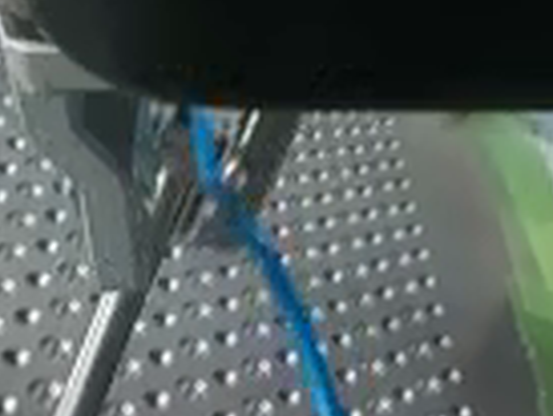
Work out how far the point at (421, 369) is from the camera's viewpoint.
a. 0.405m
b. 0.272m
a. 0.405m
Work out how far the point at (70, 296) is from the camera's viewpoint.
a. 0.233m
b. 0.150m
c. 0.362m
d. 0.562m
c. 0.362m
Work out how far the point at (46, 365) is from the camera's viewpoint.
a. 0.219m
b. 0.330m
b. 0.330m
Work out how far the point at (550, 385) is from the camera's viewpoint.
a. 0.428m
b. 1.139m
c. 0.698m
a. 0.428m
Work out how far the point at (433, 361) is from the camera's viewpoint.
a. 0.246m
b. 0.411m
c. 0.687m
b. 0.411m
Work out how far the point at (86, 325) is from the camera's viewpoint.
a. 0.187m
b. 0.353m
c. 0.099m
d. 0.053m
b. 0.353m
